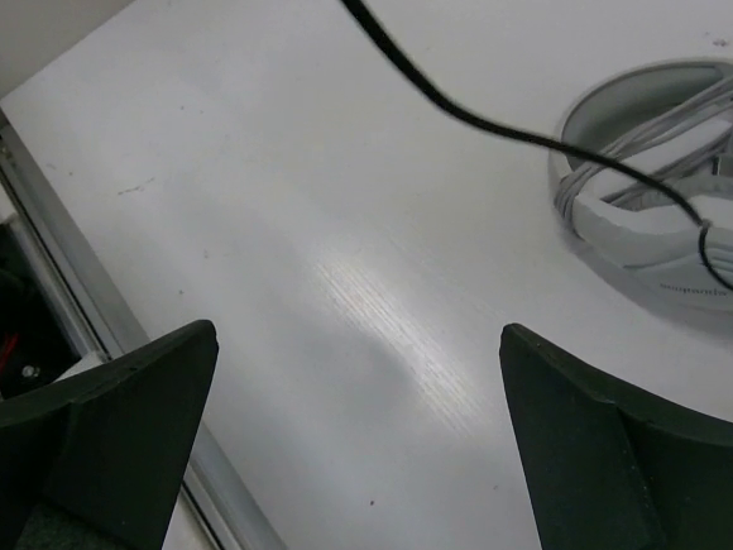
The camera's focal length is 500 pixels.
In this photo, of the spot at pixel (603,421) and the spot at pixel (669,22), the one closer to the camera is the spot at pixel (603,421).
Measured from the camera, the spot at pixel (84,77) is 59.3 cm away.
From the lens, the spot at pixel (271,450) is about 37.4 cm away.
From where the picture was taken, the spot at pixel (691,61) is about 37.7 cm away.
Between the spot at pixel (84,77) and the spot at pixel (235,333), the distance is 40.6 cm.
From the viewpoint of this photo, the spot at pixel (235,333) is 41.9 cm away.
The depth of the spot at pixel (287,123) is 49.7 cm.
The distance from the spot at pixel (271,450) to the spot at pixel (669,22) is 51.6 cm.
